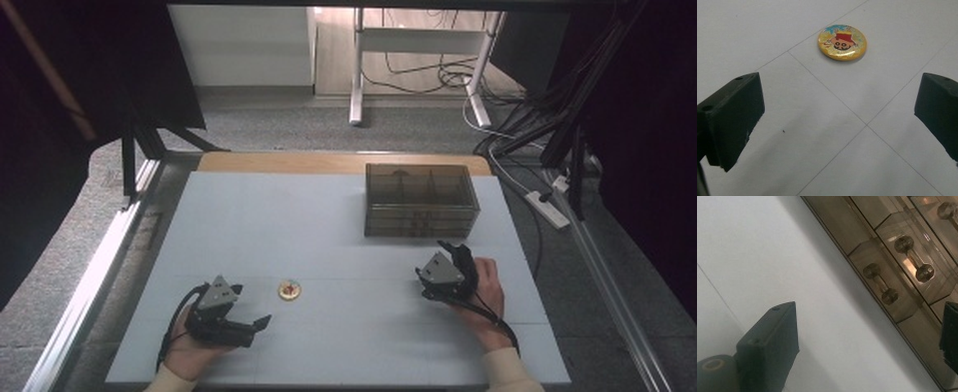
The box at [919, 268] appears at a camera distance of 16 cm.
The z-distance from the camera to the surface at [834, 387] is 14 cm.
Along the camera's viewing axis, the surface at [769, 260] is 15 cm out.
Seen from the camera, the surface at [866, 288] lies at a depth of 19 cm.
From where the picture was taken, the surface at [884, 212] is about 16 cm away.
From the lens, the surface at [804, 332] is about 14 cm away.
